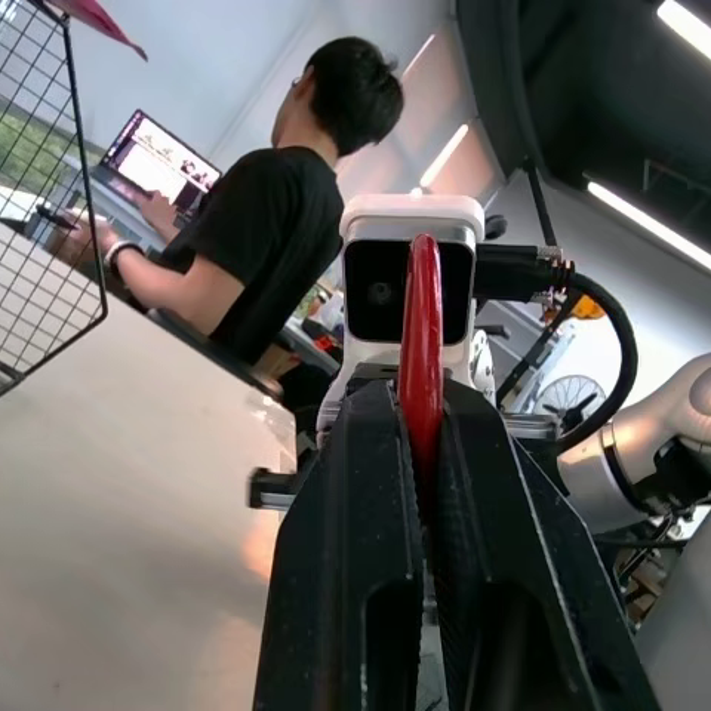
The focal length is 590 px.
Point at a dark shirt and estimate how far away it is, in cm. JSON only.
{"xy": [264, 225], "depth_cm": 96.2}
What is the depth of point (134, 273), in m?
0.925
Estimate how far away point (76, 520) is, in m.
0.295
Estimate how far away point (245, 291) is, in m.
1.011
